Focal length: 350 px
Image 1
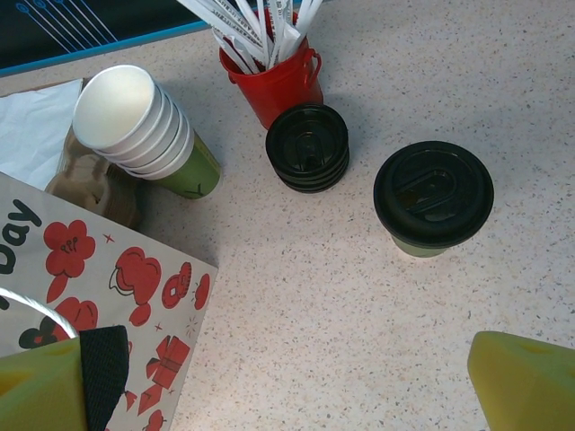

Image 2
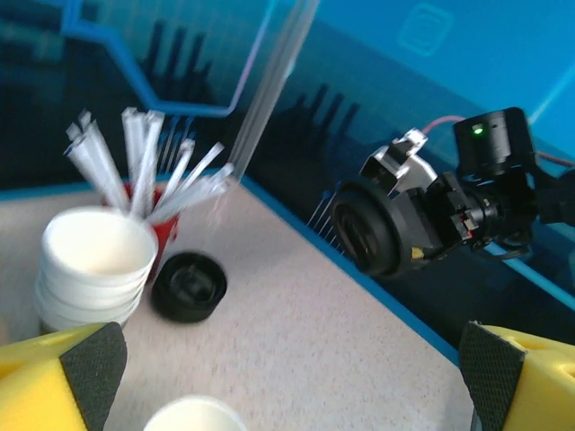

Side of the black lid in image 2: left.
